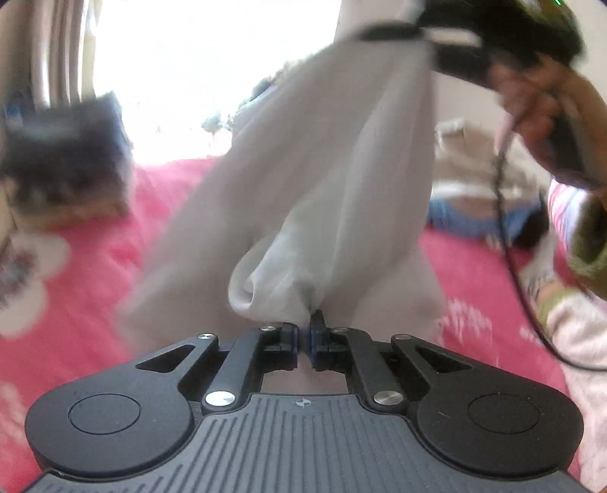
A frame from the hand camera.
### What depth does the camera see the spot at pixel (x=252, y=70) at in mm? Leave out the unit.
2171

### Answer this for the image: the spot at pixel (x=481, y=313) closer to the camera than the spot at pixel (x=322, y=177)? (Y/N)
N.

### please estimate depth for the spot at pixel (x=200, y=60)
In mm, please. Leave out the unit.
2020

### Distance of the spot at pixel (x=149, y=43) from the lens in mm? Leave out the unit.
1745

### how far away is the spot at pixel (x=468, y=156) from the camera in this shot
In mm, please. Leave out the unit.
635

